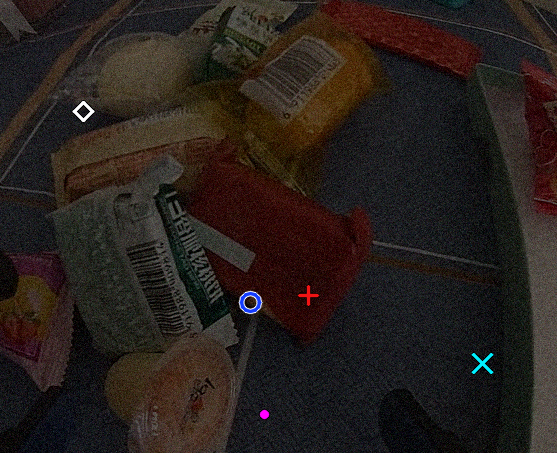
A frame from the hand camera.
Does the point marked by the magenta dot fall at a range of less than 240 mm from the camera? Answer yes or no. yes
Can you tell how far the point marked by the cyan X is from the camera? approximately 124 mm
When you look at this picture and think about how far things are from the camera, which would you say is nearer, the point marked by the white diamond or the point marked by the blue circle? the point marked by the blue circle
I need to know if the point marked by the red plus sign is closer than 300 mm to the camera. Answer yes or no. yes
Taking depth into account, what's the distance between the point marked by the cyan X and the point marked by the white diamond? approximately 282 mm
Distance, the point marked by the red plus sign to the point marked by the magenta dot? approximately 47 mm
